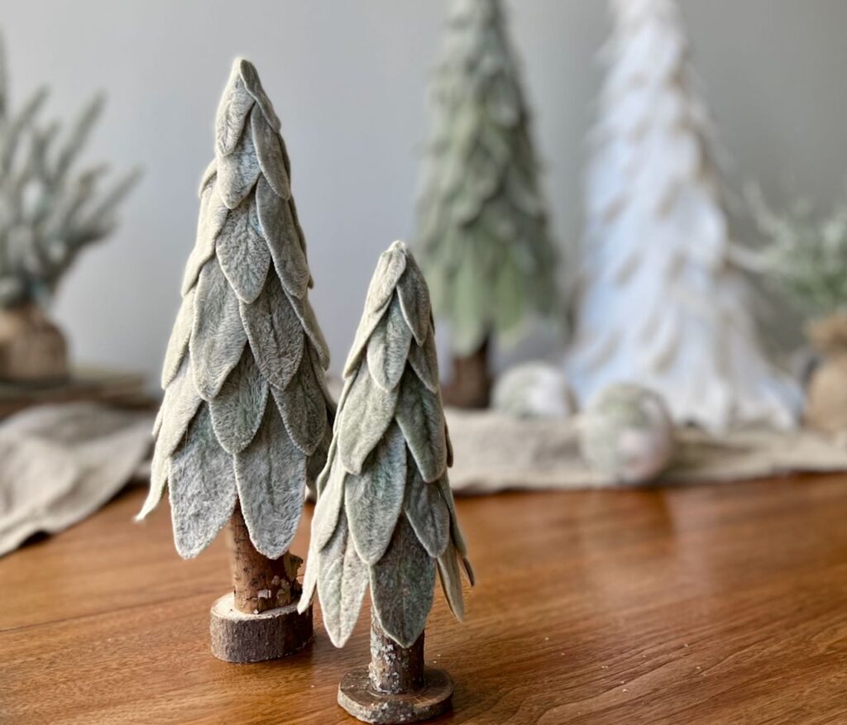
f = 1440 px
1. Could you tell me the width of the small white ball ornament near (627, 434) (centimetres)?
My estimate is 7.7 centimetres.
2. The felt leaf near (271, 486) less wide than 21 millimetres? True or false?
False.
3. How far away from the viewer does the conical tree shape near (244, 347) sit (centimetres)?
Close to 68.5 centimetres.
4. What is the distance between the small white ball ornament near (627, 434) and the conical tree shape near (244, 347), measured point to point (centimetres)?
Around 46.4 centimetres, point to point.
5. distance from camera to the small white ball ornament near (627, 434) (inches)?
Roughly 42.5 inches from the viewpoint.
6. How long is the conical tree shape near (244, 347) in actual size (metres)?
That's around 0.225 metres.
